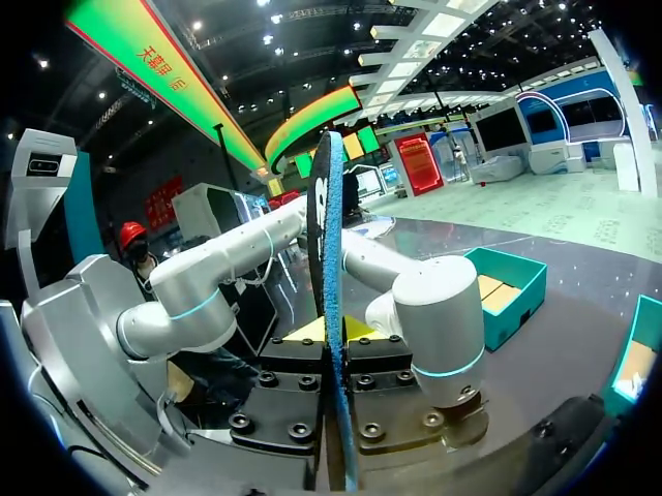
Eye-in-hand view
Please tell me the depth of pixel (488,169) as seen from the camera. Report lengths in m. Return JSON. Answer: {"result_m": 5.73}
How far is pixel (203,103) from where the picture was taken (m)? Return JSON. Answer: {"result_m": 4.83}
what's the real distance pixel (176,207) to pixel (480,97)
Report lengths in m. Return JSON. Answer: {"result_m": 13.31}
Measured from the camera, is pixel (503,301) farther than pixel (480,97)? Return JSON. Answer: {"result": false}
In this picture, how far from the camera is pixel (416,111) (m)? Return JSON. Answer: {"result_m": 8.73}
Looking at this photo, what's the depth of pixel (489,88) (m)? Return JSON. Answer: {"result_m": 6.98}
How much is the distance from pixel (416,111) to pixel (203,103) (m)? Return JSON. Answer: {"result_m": 9.03}
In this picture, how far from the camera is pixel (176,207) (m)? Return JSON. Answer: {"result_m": 4.31}
